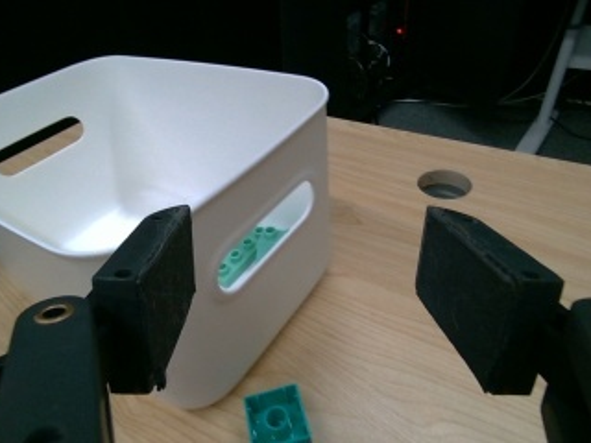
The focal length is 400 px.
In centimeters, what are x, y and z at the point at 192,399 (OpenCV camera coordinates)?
(-5.9, 10.3, 22.8)

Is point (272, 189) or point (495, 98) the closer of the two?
point (272, 189)

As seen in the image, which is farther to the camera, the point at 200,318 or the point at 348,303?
the point at 348,303

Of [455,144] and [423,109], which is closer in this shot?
[455,144]

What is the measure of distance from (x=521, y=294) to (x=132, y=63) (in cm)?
36.0

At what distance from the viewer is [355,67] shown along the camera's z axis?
1.665 metres

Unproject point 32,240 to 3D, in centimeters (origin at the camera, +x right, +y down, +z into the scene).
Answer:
(-10.5, 0.8, 15.3)

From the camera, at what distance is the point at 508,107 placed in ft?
5.933

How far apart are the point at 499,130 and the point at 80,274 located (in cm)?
182.3

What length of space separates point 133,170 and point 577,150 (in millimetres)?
1642

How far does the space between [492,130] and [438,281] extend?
5.940 ft

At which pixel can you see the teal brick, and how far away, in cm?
(279, 418), 22.2 cm

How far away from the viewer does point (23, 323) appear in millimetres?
61

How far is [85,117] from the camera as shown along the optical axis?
362 mm

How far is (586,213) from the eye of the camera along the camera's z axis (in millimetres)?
346

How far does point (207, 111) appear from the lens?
0.326 m

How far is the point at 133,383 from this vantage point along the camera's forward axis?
0.239 ft

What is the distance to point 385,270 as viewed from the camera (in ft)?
1.048
